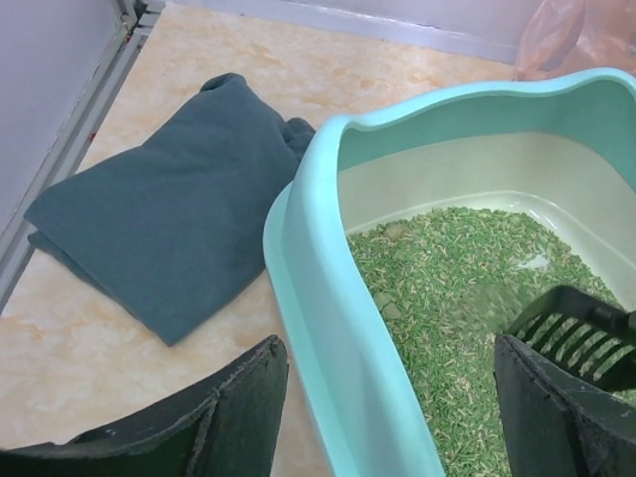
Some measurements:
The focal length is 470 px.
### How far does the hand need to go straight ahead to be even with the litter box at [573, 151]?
0.296 m more.

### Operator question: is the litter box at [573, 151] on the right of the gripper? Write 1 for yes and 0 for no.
1

